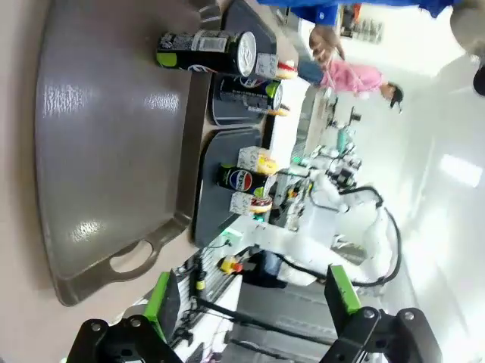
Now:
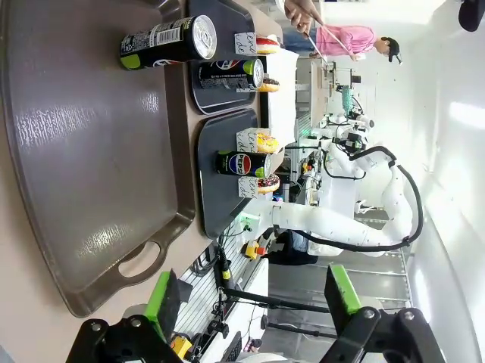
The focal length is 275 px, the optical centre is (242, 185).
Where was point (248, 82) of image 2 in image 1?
[268, 103]
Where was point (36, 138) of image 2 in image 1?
[60, 113]
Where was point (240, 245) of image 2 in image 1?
[218, 258]
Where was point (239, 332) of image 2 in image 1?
[202, 343]
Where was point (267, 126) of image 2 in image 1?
[267, 148]
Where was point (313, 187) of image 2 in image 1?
[295, 214]
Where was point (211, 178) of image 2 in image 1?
[209, 189]
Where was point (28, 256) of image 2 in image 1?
[26, 233]
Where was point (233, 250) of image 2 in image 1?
[210, 262]
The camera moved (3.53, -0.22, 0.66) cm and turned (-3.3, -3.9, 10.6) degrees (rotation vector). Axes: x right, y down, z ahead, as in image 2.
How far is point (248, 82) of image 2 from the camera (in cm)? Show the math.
Match in image 1: (268, 103)
Lens distortion: too large to triangulate
Estimated depth ≈ 44.9 cm
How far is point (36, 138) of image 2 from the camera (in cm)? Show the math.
Match in image 1: (60, 113)
Lens distortion: too large to triangulate
Estimated depth ≈ 21.4 cm
